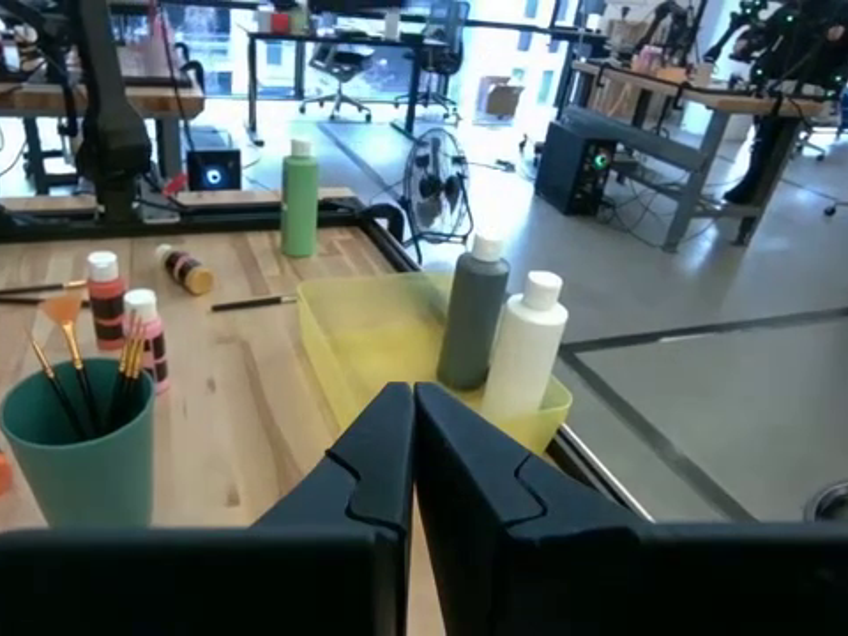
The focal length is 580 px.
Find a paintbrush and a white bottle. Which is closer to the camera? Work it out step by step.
Paintbrush: at (41, 355), depth ≈ 36.4 cm
White bottle: at (532, 325), depth ≈ 45.0 cm
Depths: 36.4 < 45.0
Closer: paintbrush
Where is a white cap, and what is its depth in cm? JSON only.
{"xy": [543, 281], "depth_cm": 44.7}
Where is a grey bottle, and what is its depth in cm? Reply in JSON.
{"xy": [476, 301], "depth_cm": 52.8}
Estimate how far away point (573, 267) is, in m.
2.894
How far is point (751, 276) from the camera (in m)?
2.975
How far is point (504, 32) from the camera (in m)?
5.016
